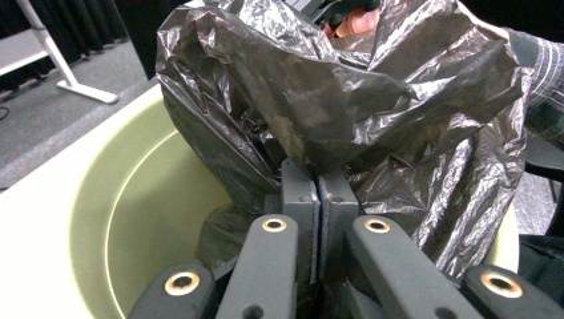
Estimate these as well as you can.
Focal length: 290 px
distance camera to the surface at (x=302, y=116) = 8.4 cm
distance camera to the surface at (x=382, y=177) = 10.6 cm
distance camera to the surface at (x=172, y=237) = 21.0 cm
distance camera to the surface at (x=447, y=120) = 9.8 cm
